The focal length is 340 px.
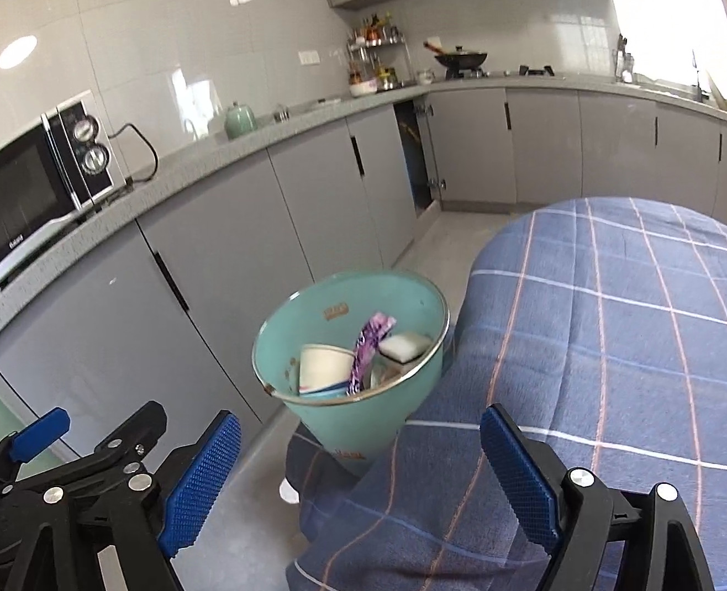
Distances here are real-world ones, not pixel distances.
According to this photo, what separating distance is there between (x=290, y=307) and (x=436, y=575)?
352 millimetres

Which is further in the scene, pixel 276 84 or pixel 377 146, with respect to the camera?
pixel 276 84

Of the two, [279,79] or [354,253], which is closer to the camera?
[354,253]

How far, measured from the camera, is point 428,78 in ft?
5.482

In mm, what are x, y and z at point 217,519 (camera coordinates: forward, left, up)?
(735, 407, -616)

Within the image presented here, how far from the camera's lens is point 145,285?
57.7 centimetres

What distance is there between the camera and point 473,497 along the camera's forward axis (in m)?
0.201

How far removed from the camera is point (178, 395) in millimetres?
663

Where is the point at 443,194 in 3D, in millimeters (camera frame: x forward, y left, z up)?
(1943, -475, 609)

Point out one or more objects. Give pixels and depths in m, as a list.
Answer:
- cup [326, 367]: 0.400 m
- wrapper [370, 344]: 0.447 m

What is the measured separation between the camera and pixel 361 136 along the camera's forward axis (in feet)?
3.785

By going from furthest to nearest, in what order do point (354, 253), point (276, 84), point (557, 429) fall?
point (276, 84)
point (354, 253)
point (557, 429)

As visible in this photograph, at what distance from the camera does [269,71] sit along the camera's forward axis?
1402 millimetres

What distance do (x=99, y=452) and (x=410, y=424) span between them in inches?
9.55

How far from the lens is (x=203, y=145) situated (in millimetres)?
1190

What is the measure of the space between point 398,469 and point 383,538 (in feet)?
0.221

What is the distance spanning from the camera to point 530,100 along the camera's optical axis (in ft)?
4.477

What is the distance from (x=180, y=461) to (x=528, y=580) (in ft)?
0.719
